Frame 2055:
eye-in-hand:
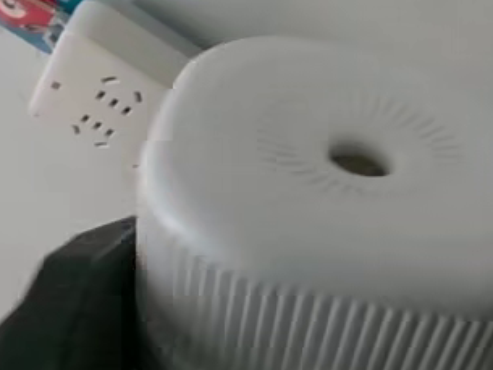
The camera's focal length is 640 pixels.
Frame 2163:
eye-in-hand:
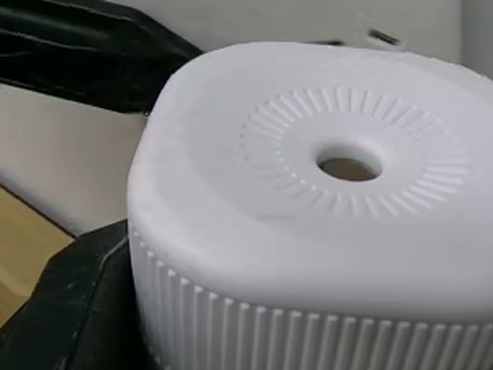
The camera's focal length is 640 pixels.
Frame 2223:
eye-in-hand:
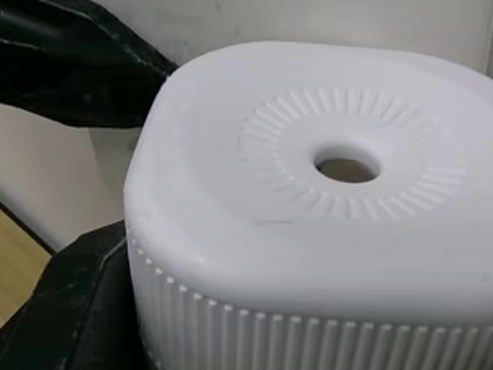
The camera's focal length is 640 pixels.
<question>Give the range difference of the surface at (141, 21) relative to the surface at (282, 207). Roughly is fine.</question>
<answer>roughly 0.05 m</answer>
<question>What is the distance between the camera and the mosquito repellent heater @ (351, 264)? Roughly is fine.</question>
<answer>roughly 0.07 m</answer>
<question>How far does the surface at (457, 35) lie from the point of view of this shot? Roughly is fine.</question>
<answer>roughly 0.11 m</answer>
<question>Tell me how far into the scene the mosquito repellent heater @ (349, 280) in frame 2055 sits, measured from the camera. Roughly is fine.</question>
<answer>roughly 0.07 m</answer>
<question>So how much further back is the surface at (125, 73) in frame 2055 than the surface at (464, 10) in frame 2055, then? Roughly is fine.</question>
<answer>roughly 0.06 m</answer>
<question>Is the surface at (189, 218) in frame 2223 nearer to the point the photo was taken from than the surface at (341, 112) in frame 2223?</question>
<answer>yep</answer>
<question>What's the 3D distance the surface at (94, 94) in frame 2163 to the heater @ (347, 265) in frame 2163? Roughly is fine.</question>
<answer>roughly 0.10 m</answer>
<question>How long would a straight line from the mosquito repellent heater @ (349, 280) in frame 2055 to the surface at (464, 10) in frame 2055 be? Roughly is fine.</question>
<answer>roughly 0.20 m</answer>
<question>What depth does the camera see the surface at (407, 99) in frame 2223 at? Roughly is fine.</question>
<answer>roughly 0.09 m</answer>
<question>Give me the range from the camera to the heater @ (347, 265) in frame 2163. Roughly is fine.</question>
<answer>roughly 0.06 m</answer>
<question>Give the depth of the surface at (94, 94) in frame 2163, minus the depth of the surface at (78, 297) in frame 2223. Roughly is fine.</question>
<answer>0.08 m</answer>
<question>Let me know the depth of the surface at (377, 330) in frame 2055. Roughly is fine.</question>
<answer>roughly 0.07 m</answer>
